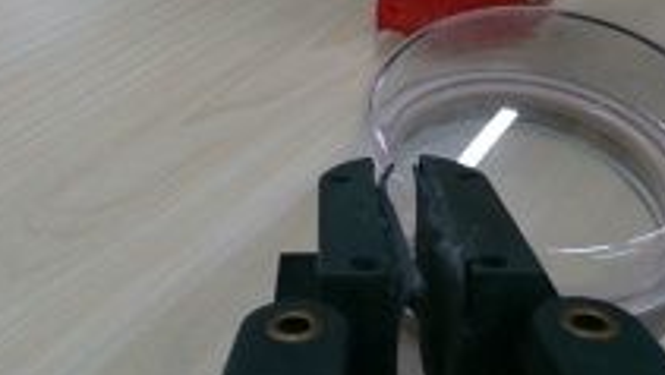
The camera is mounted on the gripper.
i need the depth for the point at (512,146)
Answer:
0.166 m
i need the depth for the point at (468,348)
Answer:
0.073 m
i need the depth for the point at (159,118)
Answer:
0.305 m
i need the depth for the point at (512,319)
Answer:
0.072 m
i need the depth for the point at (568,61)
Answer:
0.168 m
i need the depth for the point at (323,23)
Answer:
0.371 m
